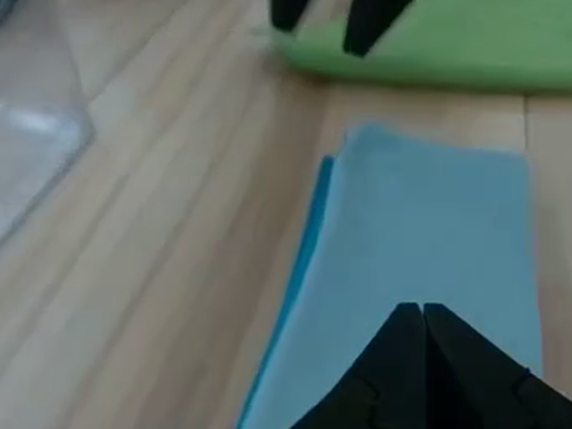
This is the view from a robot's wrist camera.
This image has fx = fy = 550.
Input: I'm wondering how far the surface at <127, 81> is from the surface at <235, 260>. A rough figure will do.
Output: about 0.17 metres
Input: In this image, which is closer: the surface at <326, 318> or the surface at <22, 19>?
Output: the surface at <326, 318>
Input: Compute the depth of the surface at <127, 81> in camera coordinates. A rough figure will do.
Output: about 0.37 metres
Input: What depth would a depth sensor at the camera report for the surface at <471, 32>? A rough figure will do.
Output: about 0.36 metres
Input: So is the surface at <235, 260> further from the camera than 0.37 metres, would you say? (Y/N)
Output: N
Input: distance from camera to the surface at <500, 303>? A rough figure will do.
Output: about 0.21 metres
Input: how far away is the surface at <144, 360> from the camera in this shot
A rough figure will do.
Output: about 0.22 metres
